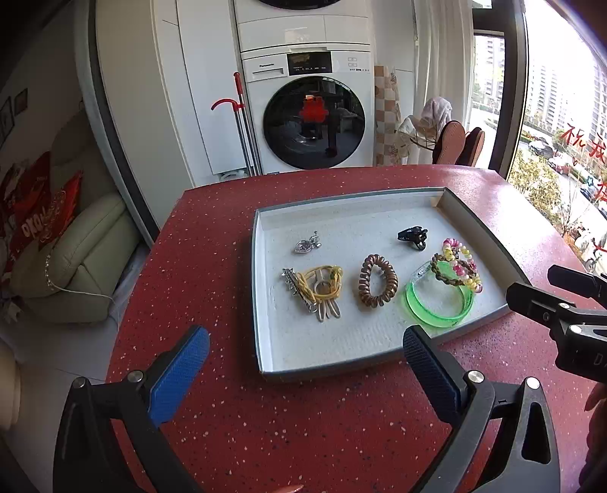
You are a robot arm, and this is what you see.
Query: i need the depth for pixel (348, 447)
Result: 0.134 m
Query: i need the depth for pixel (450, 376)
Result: 0.064 m
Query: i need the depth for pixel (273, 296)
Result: 0.238 m
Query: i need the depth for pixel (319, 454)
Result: 0.132 m
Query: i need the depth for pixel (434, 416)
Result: 0.139 m
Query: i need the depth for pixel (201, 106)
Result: 0.854 m
